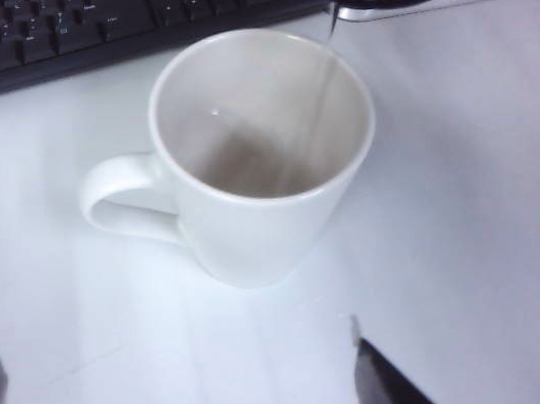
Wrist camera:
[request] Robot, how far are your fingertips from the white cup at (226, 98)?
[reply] 0.149 meters
